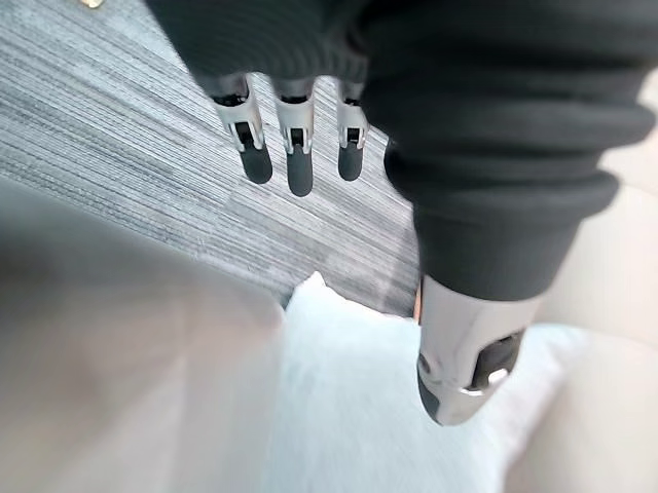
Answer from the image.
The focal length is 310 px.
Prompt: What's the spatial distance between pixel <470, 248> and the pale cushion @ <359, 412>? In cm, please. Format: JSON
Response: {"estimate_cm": 26.7}

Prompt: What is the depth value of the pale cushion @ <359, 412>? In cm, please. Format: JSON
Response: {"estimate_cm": 28.7}

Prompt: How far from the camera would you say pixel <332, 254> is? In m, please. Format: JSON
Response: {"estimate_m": 0.622}

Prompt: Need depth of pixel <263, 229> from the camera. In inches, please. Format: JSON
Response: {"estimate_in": 22.2}

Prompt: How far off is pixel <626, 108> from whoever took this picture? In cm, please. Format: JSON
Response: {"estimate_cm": 5.0}

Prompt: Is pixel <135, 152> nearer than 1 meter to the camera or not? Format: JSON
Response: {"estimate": true}

